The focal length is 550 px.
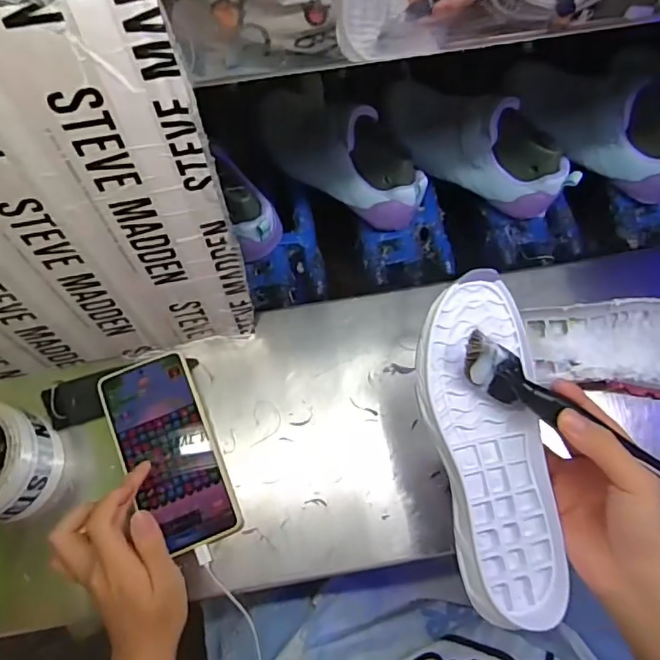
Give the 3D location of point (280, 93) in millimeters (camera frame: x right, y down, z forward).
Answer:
(-53, -251, 578)

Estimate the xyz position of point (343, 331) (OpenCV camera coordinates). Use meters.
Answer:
(0.013, 0.001, 0.520)

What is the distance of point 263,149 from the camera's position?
604mm

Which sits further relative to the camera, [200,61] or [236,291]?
[200,61]

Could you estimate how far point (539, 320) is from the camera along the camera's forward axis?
20.02 inches

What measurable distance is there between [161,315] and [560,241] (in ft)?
1.400

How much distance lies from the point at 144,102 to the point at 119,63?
0.024 meters

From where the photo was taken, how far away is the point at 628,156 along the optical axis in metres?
0.567

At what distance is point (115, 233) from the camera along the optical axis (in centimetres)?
35.9

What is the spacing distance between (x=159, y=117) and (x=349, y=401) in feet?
0.971

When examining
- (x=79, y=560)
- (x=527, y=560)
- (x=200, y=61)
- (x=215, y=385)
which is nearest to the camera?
(x=527, y=560)

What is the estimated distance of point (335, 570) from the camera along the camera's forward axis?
1.493ft

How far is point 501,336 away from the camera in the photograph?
0.391 m

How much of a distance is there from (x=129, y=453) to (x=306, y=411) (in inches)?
6.20

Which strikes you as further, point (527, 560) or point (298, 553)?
point (298, 553)

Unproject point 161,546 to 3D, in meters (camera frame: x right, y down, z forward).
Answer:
(-0.125, 0.161, 0.405)

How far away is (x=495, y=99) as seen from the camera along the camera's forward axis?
0.530m

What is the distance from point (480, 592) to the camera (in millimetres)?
333

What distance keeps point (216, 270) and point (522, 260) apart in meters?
0.358

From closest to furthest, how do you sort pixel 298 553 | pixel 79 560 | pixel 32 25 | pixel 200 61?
pixel 32 25 → pixel 79 560 → pixel 298 553 → pixel 200 61

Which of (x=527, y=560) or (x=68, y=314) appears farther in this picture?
(x=68, y=314)

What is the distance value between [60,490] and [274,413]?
0.198m

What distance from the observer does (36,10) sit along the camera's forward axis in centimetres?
23.0
